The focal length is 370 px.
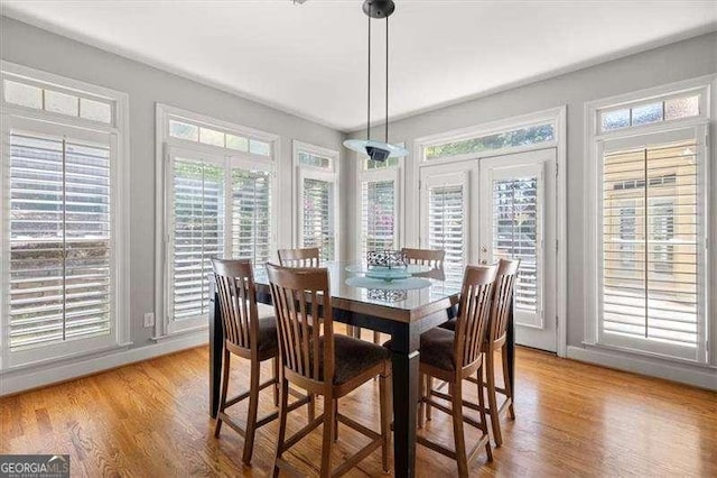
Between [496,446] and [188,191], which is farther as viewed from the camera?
[188,191]

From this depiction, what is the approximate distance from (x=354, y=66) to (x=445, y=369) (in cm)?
273

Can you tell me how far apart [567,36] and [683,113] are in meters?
1.10

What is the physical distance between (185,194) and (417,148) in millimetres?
2692

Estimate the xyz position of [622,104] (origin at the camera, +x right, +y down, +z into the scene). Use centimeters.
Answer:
(225, -114, 312)

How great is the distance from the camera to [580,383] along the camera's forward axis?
112 inches

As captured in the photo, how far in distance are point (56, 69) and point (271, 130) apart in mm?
1993

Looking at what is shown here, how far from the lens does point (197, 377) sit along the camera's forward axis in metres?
2.96

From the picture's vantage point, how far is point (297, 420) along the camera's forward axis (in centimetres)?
231

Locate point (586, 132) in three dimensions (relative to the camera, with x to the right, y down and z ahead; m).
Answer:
(2.05, -0.95, 3.28)

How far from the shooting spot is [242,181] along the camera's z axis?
13.1 feet

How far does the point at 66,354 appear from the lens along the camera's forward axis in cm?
284

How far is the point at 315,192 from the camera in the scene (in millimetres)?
4922

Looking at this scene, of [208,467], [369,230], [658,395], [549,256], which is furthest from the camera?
[369,230]

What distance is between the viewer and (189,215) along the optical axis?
3547mm

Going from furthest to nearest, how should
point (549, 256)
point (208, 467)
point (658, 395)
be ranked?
1. point (549, 256)
2. point (658, 395)
3. point (208, 467)

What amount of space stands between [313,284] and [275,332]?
29.5 inches

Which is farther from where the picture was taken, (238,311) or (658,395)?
(658,395)

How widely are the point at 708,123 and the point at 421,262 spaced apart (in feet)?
7.78

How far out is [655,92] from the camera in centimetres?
294

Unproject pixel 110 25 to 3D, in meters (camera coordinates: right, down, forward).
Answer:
(-1.83, -1.57, 2.69)

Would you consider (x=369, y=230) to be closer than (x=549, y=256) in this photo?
No

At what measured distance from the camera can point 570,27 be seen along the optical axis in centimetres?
268
